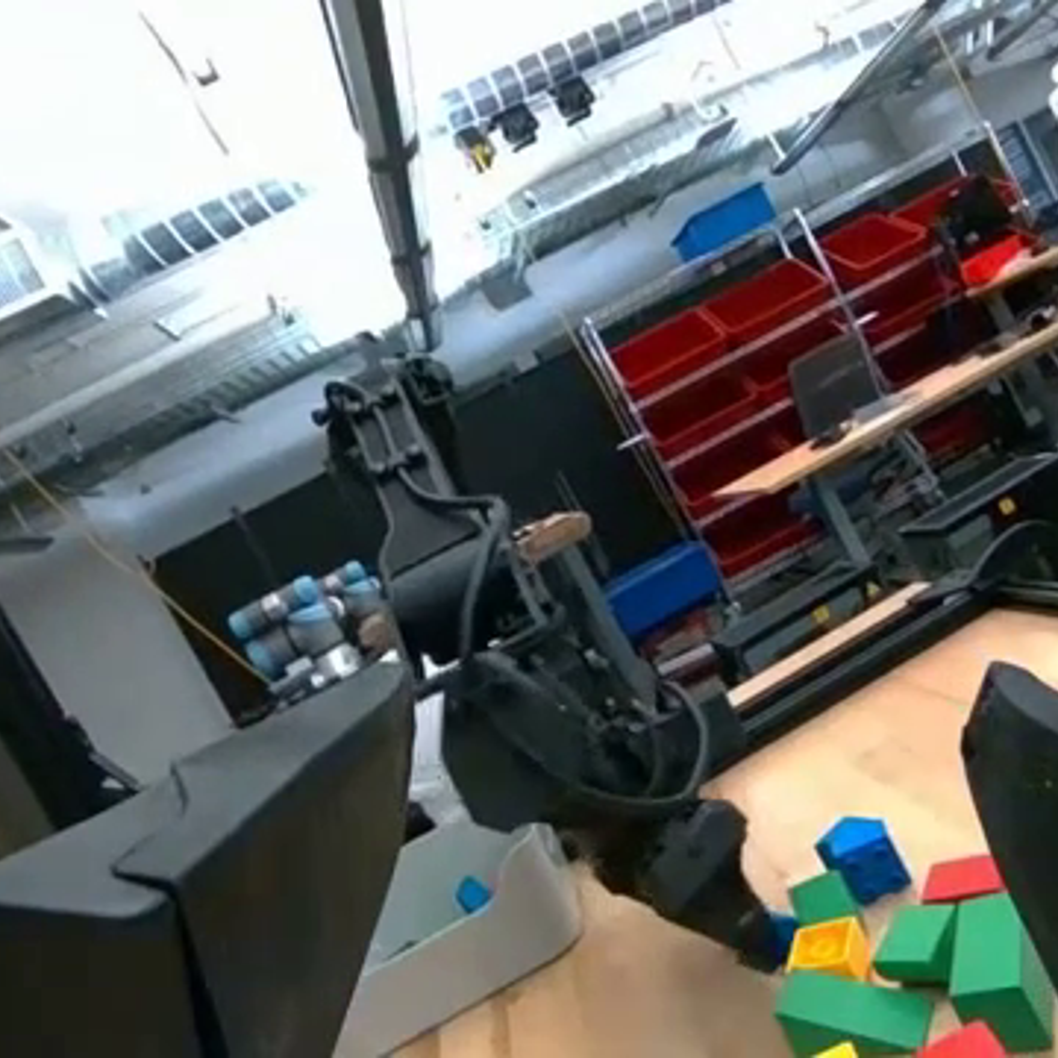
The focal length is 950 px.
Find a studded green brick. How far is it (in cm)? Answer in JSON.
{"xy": [915, 944], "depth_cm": 42.6}
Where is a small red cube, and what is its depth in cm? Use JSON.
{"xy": [962, 880], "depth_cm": 45.2}
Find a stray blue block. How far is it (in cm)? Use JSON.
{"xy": [856, 850], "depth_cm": 50.4}
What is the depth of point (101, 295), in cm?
364.0
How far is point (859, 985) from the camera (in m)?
0.427
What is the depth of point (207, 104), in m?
3.494
